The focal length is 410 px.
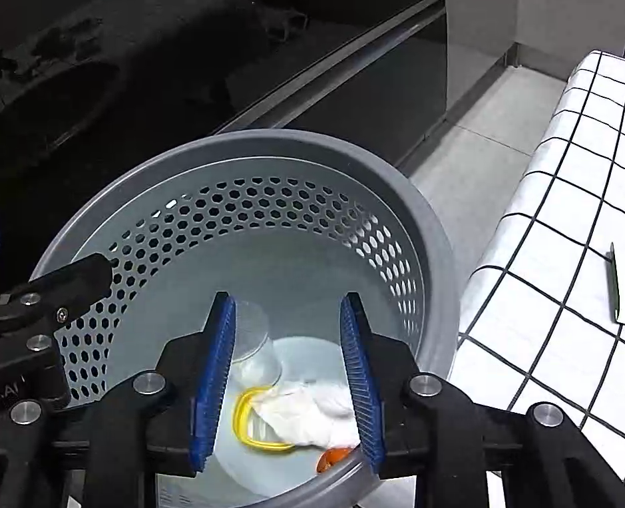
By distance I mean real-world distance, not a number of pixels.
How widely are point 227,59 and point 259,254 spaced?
204 millimetres

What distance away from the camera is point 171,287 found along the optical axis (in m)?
0.350

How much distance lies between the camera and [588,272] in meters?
0.199

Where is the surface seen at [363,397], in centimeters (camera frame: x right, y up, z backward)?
(1.2, -3.3, -9.0)

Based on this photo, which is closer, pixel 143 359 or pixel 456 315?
pixel 456 315

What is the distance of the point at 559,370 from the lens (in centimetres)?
17.2

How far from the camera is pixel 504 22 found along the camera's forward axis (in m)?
0.892

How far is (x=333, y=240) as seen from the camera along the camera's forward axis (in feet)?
1.070

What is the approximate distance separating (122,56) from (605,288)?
399 millimetres

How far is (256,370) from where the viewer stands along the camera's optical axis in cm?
44.8

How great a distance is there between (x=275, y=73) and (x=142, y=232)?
25.0 centimetres

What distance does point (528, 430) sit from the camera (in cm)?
7.1

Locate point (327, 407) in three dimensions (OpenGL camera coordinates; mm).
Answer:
(16, -159, -402)

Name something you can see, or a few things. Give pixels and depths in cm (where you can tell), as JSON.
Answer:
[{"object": "grey perforated bin", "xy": [431, 252], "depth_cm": 19.7}, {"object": "orange scrap", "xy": [335, 455]}, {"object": "crumpled white tissue", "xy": [305, 409], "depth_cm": 40.4}, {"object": "clear plastic cup", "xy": [255, 345]}, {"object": "yellow ring", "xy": [251, 419]}]

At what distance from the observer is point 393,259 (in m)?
0.266

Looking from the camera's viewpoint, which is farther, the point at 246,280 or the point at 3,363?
the point at 246,280

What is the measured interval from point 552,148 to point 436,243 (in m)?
0.152

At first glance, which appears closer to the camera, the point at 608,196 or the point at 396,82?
the point at 608,196
